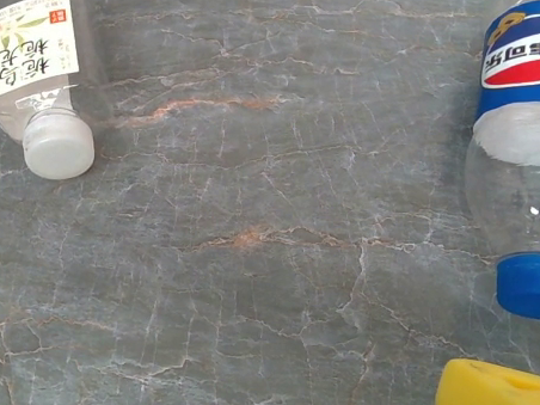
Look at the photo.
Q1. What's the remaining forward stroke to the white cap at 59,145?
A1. 182mm

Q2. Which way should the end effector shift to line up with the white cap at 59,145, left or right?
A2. left

